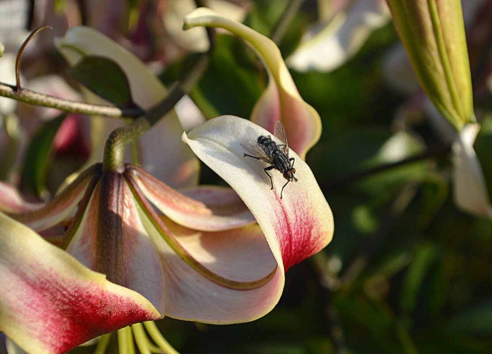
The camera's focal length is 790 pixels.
<question>How much distance lies between the flower stem at column 147, row 119 and the pink lily petal at column 145, row 98, point to point?</question>
<answer>It's about 2.7 cm.</answer>
<question>Give the true size of the fly along its longest axis.</question>
<answer>That's around 1.1 cm.</answer>
<question>Distance of the flower stem at column 147, row 119 from the lens?</question>
<answer>The camera is 17.6 cm from the flower stem at column 147, row 119.</answer>
<question>Is the pink lily petal at column 145, row 98 farther from the camera than the fly, or is it the other way around?</question>
<answer>Farther: the pink lily petal</answer>
